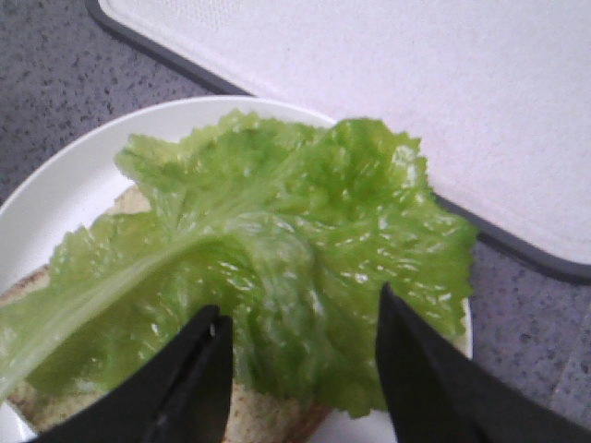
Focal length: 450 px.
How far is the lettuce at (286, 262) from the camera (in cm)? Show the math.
Actual size ≈ 13.5 cm
Endpoints: (55, 251), (468, 272)
Apparent size = √((468 − 55)² + (272 − 251)²) = 414 px
Distance from the camera = focal length × actual size ÷ apparent size = 450 × 13.5 ÷ 414 = 14.7 cm
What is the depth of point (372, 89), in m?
0.224
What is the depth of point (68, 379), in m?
0.145
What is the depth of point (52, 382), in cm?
14.3
